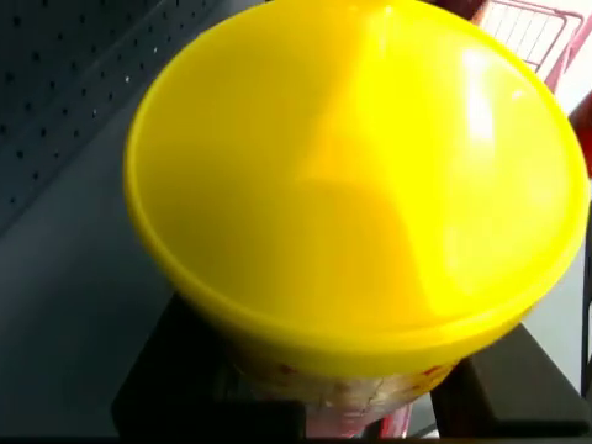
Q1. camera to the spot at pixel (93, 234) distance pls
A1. 0.298 meters

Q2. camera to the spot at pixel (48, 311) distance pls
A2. 0.264 meters

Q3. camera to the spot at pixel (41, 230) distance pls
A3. 0.301 meters

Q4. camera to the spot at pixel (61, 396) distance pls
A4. 0.235 meters

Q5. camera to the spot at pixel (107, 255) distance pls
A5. 0.287 meters

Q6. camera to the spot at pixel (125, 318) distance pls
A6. 0.261 meters

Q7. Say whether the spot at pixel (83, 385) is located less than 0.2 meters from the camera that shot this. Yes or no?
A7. no

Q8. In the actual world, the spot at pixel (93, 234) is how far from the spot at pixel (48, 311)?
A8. 0.062 meters

